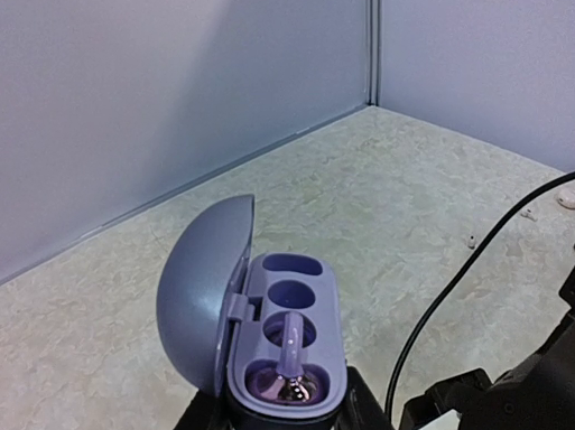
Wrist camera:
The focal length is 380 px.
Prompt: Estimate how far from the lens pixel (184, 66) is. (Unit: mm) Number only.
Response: 614

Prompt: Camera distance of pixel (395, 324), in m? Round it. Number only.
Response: 0.43

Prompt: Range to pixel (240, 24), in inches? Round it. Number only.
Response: 26

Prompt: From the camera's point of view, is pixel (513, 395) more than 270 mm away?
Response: no

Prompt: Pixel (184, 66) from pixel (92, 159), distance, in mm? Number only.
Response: 225

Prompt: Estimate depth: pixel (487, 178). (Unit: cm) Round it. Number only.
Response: 66

